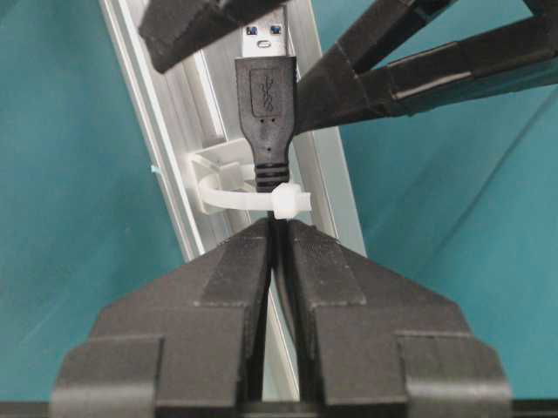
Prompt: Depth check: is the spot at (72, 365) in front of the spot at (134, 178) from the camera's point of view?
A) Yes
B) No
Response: A) Yes

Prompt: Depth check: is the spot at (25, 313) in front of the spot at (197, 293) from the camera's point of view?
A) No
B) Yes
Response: A) No

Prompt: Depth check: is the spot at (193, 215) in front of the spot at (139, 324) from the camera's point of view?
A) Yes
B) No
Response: B) No

